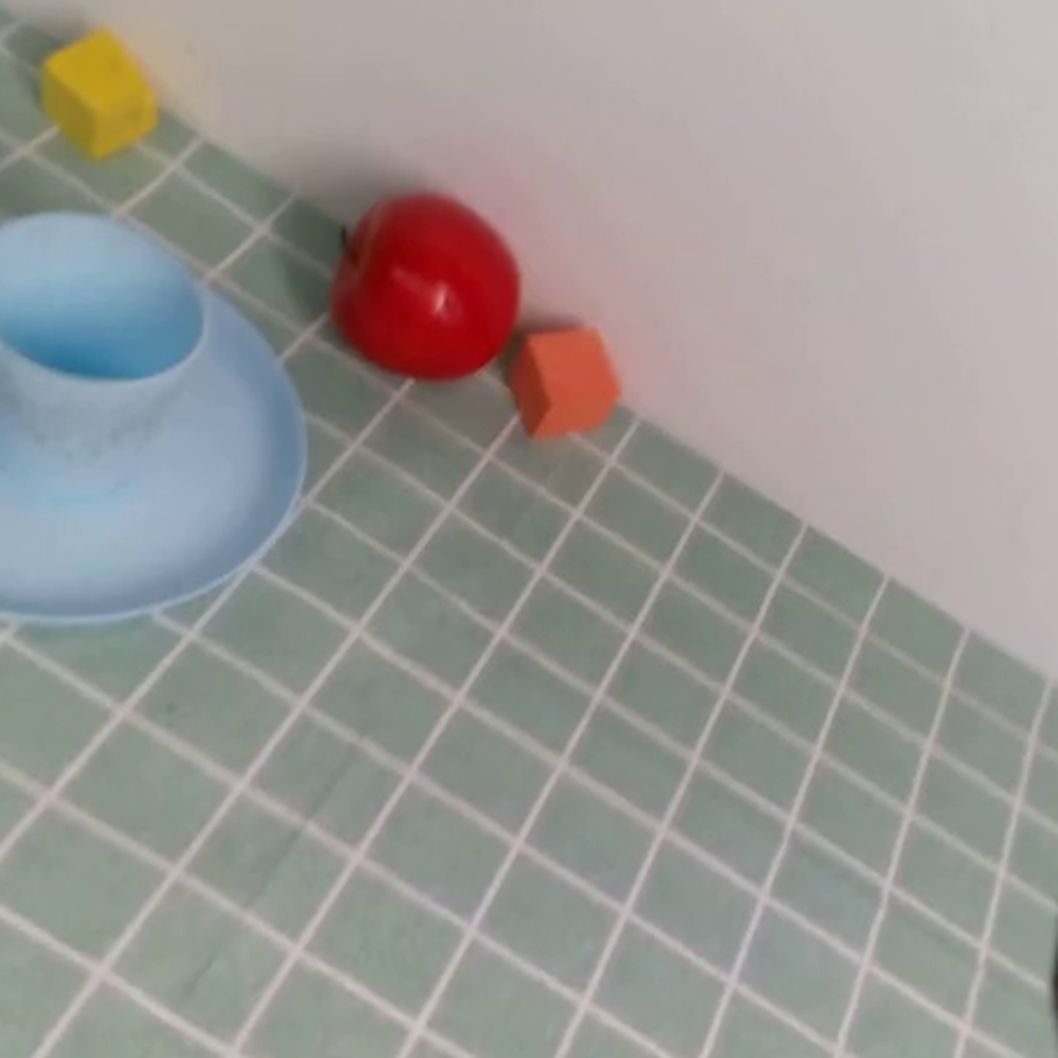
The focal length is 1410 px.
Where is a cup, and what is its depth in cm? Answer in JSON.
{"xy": [87, 321], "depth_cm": 52.8}
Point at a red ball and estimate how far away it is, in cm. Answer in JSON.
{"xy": [430, 281], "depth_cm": 60.0}
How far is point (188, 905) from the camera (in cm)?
47.4
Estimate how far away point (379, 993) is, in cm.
48.5
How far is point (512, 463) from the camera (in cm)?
65.4
